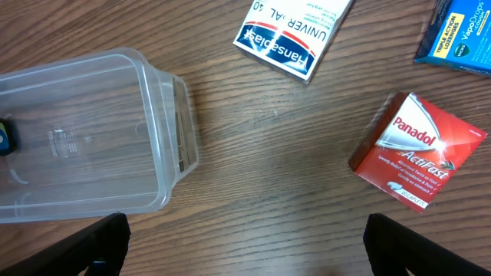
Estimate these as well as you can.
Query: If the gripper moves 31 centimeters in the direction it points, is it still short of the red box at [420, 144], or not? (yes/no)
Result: no
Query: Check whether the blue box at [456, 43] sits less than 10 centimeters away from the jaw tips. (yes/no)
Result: no
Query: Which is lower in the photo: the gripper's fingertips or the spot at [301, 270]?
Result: the spot at [301, 270]
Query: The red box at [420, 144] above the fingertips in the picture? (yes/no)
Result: yes
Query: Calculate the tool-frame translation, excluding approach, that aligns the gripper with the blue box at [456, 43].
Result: right 17.5 centimeters, then up 5.7 centimeters
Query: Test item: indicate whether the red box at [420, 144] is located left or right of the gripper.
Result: right
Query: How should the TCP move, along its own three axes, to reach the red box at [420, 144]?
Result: right 15.4 centimeters, then down 2.5 centimeters, then forward 12.3 centimeters
